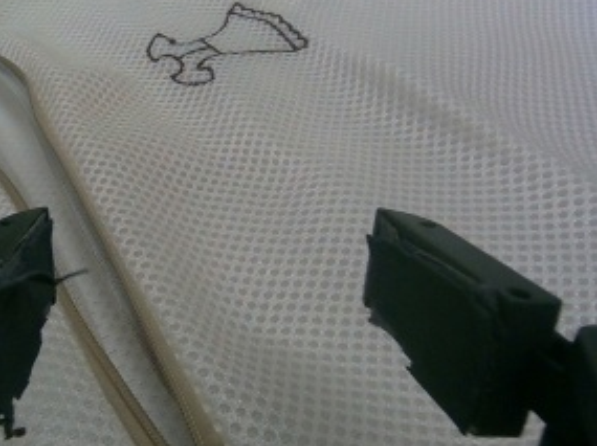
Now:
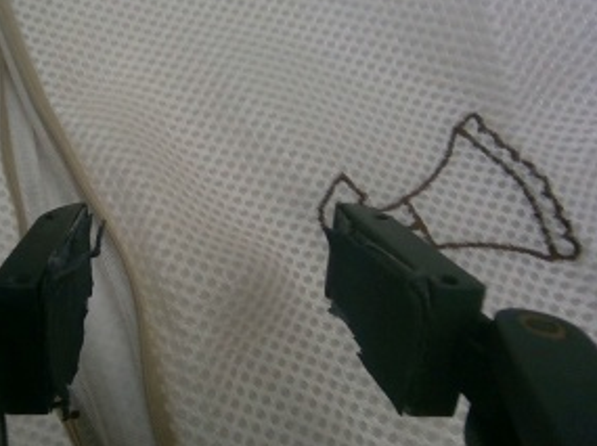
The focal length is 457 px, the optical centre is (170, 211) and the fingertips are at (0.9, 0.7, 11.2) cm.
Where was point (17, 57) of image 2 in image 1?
out of view
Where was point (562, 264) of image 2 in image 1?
[300, 52]
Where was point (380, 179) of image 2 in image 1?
[183, 33]
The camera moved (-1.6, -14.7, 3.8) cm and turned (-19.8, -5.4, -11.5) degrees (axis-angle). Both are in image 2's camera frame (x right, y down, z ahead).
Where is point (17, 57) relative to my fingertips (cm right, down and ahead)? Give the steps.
In image 1: out of view, so can't triangulate
Depth by eye ~ 15.8 cm
Right of the camera = (x - centre x) * depth / focal length = (17 - 170) * 15.8 / 457 = -5.3 cm
Down from the camera = (y - centre y) * depth / focal length = (57 - 211) * 15.8 / 457 = -5.3 cm
Offset = (right, down, depth) - fingertips = (-5.3, -5.3, 15.8) - (0.9, 0.7, 11.2) = (-6.2, -6.0, 4.6) cm
Between the fingers? no
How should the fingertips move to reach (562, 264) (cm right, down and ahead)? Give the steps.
In image 1: (300, 52)
Lens distortion: small
Without the rotation = (300, 52) rotated by (19.8, 5.4, 11.5) degrees = (436, -124)
Shift in y = -124 - 264 = -388 px
Pixels from centre = -124 - 211 = -335 px
Depth = (focal length * move down - pixels from centre * move ahead) / shift = (457 * (-14.7) - (-335) * 3.8) / (-388) = (-6717.9 - (-1273)) / (-388) = -5444.9 / (-388) = 14.0 cm
Right of the camera = (x - centre x) * depth / focal length = (562 - 170) * 14.0 / 457 = 12.0 cm
Down from the camera = (y - centre y) * depth / focal length = (264 - 211) * 14.0 / 457 = 1.6 cm
Offset = (right, down, depth) - fingertips = (12.0, 1.6, 14.0) - (0.9, 0.7, 11.2) = (11.1, 0.9, 2.8) cm
Between the fingers? no
